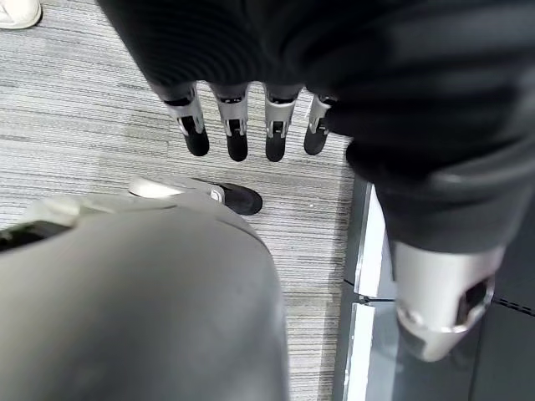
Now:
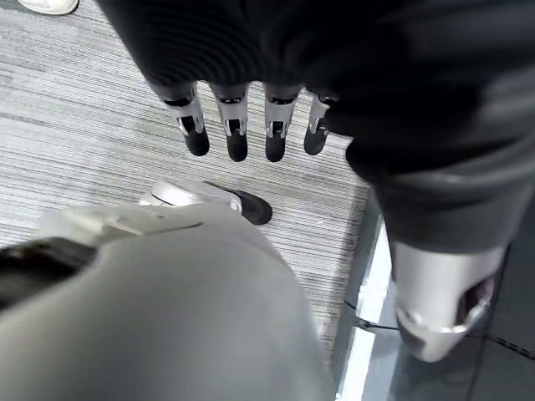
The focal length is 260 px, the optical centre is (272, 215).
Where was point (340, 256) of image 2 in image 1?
[335, 237]
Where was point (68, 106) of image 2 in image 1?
[46, 118]
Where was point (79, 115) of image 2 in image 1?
[58, 126]
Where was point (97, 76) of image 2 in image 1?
[70, 85]
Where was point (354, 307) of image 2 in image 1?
[352, 284]
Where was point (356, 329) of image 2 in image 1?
[357, 305]
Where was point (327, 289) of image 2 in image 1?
[325, 270]
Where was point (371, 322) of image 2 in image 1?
[369, 296]
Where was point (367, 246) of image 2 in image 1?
[359, 223]
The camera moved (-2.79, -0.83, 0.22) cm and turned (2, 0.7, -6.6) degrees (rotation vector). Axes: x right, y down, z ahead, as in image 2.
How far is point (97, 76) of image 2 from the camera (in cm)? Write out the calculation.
Match in image 1: (70, 85)
Lens distortion: small
Without the rotation = (70, 85) rotated by (-2, -0.7, 6.6) degrees = (84, 73)
Parallax in x = 84 - 97 = -13 px
Pixels from centre = 84 - 272 = -188 px
Depth = (focal length * move right - pixels from centre * move ahead) / parallax = (260 * (-2.79) - (-188) * 0.22) / (-13) = (-725.4 - (-41.36)) / (-13) = -684.04 / (-13) = 52.6 cm
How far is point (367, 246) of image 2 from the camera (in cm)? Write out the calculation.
Match in image 1: (359, 223)
Lens distortion: small
Without the rotation = (359, 223) rotated by (-2, -0.7, 6.6) degrees = (354, 242)
Parallax in x = 354 - 367 = -13 px
Pixels from centre = 354 - 272 = 82 px
Depth = (focal length * move right - pixels from centre * move ahead) / parallax = (260 * (-2.79) - 82 * 0.22) / (-13) = (-725.4 - 18.04) / (-13) = -743.44 / (-13) = 57.2 cm
